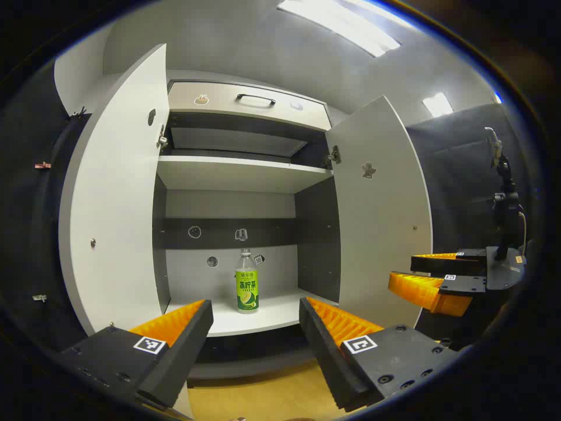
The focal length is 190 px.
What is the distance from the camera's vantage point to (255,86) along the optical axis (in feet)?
1.57

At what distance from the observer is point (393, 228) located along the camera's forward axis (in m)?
0.34

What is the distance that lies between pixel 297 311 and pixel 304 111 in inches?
27.59

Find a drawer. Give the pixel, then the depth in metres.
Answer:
(248, 102), 0.449 metres

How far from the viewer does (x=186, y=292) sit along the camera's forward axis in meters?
0.53

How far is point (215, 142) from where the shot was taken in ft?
1.91

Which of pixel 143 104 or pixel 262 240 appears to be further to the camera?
pixel 262 240

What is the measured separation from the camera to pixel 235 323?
0.39 meters

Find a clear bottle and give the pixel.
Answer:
[246,283]

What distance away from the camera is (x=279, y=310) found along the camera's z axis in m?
0.48

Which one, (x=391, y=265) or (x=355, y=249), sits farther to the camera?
(x=355, y=249)

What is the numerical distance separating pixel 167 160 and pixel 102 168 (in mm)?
254

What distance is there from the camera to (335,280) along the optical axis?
0.51 m

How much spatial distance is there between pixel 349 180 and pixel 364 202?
0.276 feet

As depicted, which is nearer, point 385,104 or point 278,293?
point 385,104

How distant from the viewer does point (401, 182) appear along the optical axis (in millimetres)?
322

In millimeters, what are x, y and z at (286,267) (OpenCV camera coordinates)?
(26, 253, 702)

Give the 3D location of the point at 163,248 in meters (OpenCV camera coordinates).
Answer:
(-0.357, 0.133, 0.483)

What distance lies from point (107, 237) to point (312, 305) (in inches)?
8.60
